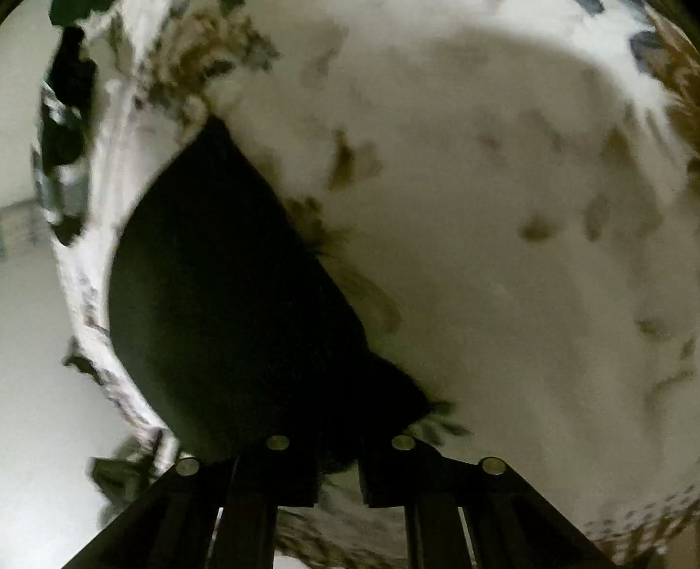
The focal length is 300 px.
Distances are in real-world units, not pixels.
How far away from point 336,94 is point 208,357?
8.30 inches

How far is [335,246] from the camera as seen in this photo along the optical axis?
0.18 metres

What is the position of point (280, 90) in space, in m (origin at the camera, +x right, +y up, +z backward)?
(-0.046, 0.133, -0.169)

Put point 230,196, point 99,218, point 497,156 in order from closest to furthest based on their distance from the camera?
point 497,156, point 230,196, point 99,218

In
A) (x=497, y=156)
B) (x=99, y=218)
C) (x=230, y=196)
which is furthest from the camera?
(x=99, y=218)

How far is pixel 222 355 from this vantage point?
0.21 metres

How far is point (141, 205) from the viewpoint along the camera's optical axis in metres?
0.22

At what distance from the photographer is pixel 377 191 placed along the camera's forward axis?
160 millimetres

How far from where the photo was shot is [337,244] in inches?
7.15

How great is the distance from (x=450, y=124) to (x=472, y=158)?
0.069ft

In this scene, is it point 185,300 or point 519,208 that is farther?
point 185,300

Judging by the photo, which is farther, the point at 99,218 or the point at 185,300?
the point at 99,218

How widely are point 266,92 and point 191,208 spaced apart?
0.335 feet

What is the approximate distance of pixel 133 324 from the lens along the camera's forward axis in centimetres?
26.4

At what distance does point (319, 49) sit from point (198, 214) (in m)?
0.14

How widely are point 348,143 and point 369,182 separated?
2.8cm

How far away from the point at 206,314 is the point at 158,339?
0.298ft

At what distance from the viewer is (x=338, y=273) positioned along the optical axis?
0.19 m

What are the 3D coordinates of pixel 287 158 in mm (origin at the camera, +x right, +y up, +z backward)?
(-41, 83, -181)

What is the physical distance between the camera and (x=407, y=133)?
143 millimetres

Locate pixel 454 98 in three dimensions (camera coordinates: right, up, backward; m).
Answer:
(0.053, 0.096, -0.124)

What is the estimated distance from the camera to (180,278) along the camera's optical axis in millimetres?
211
